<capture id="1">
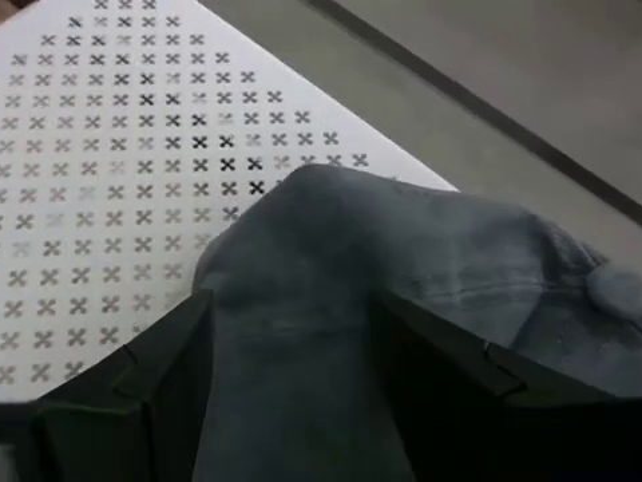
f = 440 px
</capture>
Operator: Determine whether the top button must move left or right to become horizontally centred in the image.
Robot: Left
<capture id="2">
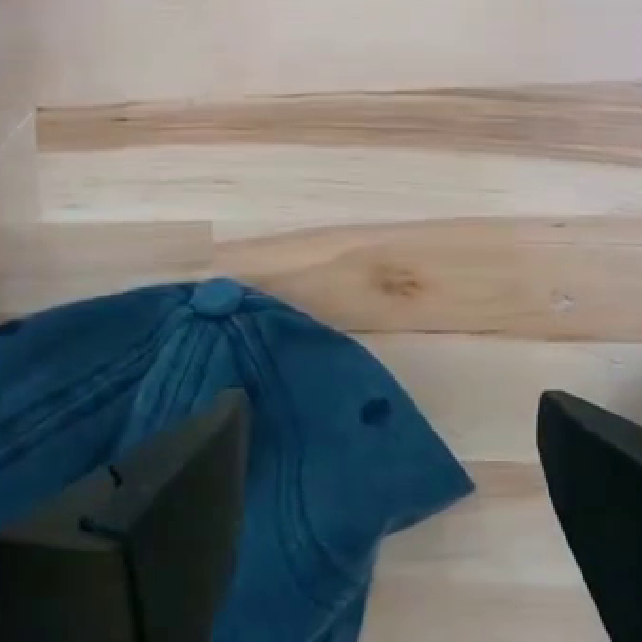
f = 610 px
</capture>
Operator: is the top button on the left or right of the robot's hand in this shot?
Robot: Left
